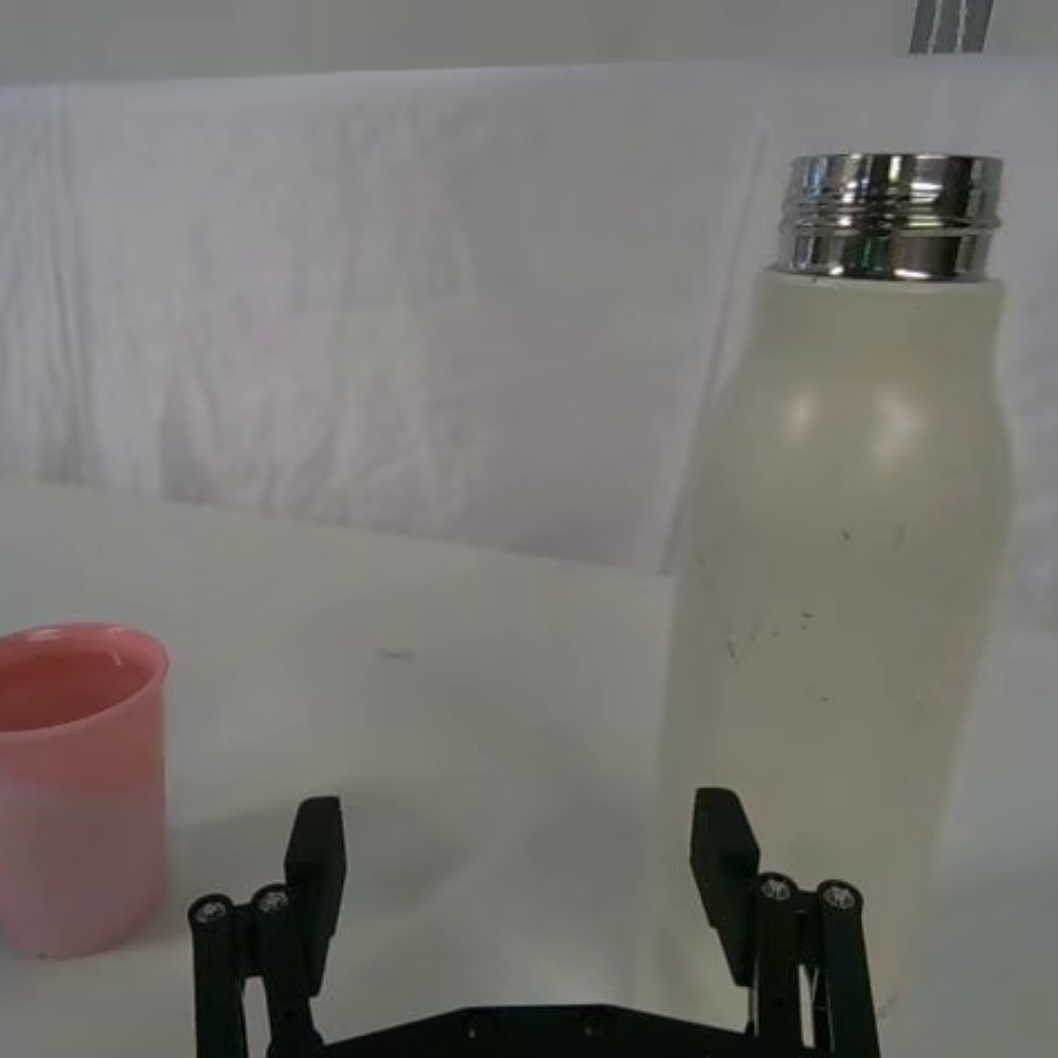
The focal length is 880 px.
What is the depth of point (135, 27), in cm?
86.5
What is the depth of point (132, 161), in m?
0.672
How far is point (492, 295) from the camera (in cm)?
60.3
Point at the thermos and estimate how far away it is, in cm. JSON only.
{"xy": [838, 637], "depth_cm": 17.5}
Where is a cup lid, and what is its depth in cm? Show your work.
Location: (893, 219)
Edge pixels: (785, 209), (999, 221)
Apparent size = sqrt((999 - 785)**2 + (221 - 209)**2) = 214 px
Real size ~ 3.9 cm
Distance from the camera = focal length * real size / apparent size = 880 * 3.9 / 214 = 16.0 cm
